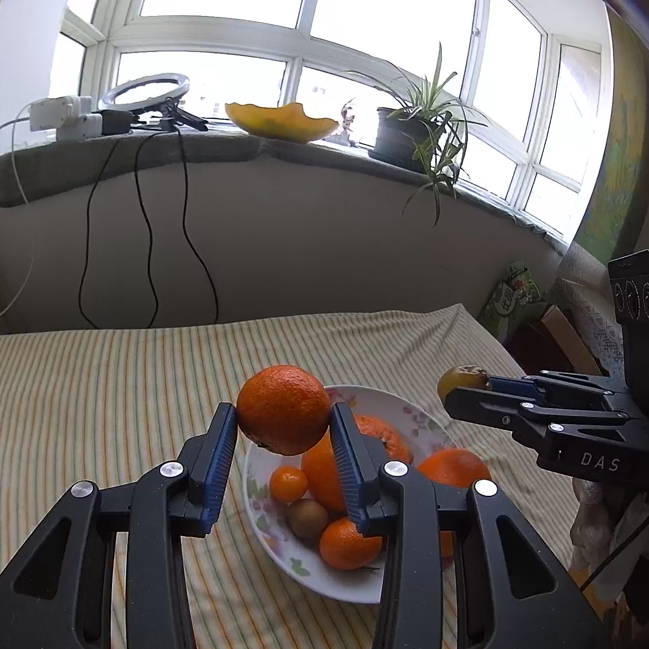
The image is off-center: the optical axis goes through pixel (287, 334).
position of the potted plant wrt camera, x right, y down, z forward, units mm?
Answer: (227, -325, 399)
